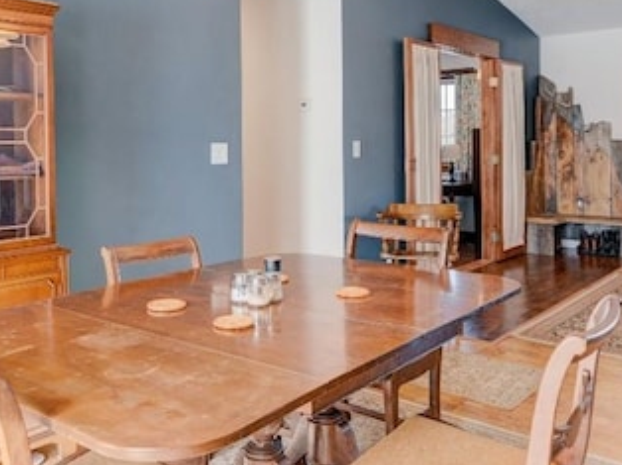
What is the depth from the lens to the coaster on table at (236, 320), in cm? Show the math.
Edges: (212, 324), (254, 320)
Physical size parallel to the image plane: about 10.9 cm
Apparent size = sqrt((254 - 212)^2 + (324 - 320)^2) = 42 px
Focal length: about 650 px
Distance = focal length * physical size / apparent size = 650 * 10.9 / 42 = 168.7 cm
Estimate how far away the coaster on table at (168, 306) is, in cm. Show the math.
Edges: (145, 306), (186, 306)
Physical size parallel to the image plane: about 11.5 cm
Apparent size = 186 - 145 = 41 px
Distance = focal length * physical size / apparent size = 650 * 11.5 / 41 = 182.3 cm
